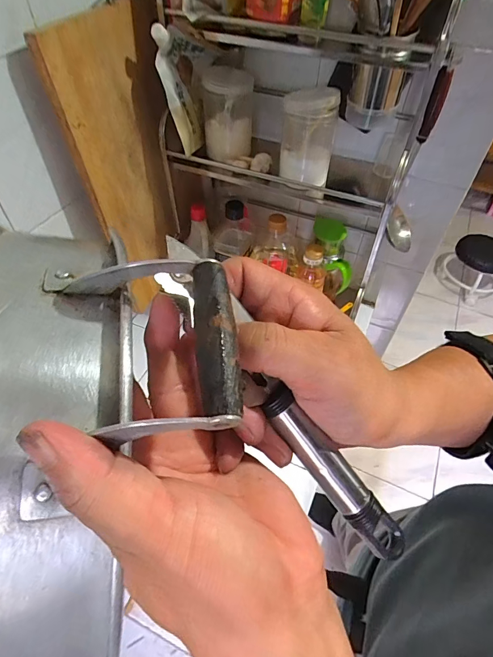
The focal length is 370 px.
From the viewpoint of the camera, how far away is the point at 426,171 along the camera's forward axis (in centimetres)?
67.4

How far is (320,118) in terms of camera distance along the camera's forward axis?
0.539m

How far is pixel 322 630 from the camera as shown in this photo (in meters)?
0.146

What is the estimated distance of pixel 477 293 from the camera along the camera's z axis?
1.944 meters

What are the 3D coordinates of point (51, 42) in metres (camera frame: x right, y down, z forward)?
(-0.227, -0.334, 0.435)

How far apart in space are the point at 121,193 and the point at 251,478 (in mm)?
580

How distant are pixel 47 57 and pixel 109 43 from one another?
122 millimetres

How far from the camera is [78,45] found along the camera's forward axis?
1.543 feet

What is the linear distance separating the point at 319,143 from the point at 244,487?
58.4 cm

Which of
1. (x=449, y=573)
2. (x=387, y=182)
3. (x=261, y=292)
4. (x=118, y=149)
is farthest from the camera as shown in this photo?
(x=387, y=182)

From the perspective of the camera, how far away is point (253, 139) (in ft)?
2.374

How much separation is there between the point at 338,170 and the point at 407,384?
58.5 centimetres

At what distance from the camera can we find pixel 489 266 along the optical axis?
1.815 m

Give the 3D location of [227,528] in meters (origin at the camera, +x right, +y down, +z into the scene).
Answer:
(-0.006, 0.070, 0.132)

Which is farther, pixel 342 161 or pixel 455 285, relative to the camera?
pixel 455 285

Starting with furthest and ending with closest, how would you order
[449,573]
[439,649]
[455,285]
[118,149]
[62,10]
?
[455,285]
[118,149]
[62,10]
[449,573]
[439,649]

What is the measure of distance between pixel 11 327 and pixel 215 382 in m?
0.088

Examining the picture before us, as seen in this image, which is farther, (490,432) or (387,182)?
(387,182)

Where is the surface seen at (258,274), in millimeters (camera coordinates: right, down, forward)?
(6, -27, 186)

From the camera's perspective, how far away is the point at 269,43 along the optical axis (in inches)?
20.64

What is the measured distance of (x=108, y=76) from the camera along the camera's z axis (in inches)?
21.03

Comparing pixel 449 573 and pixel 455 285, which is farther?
pixel 455 285

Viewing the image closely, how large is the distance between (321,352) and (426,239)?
74.4 cm
